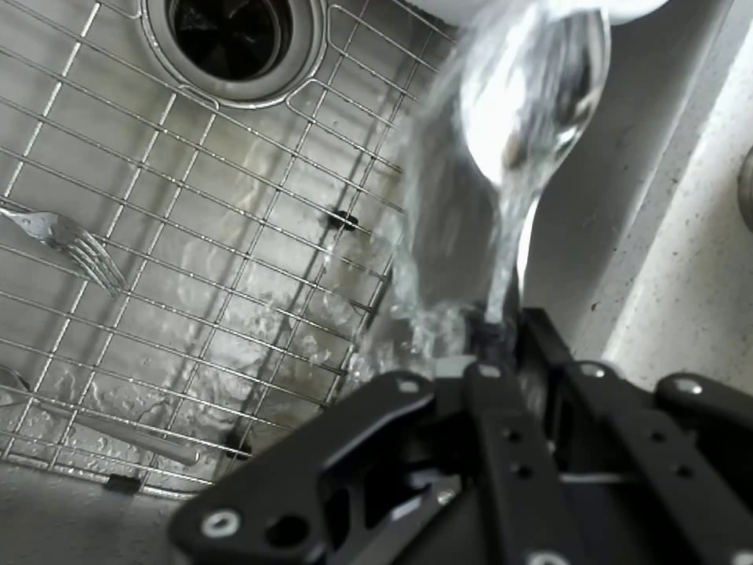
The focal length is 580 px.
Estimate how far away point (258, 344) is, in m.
0.439
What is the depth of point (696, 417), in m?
0.113
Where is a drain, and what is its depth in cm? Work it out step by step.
Pixel: (237, 48)
Endpoints: (154, 53), (321, 53)
Apparent span = 321 − 154 = 167 px
Actual span ≈ 11.5 cm
Depth = focal length × actual span ÷ apparent span = 580 × 11.5 ÷ 167 = 39.9 cm
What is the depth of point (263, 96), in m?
0.419
